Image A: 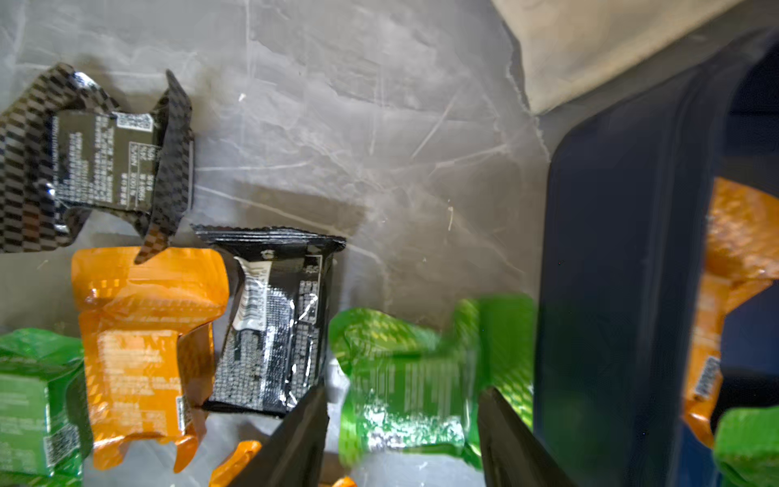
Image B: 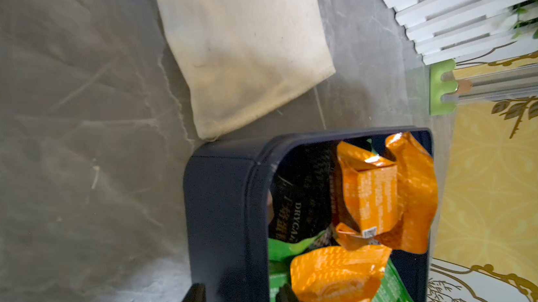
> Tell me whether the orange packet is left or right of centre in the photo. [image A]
left
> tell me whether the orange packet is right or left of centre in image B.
right
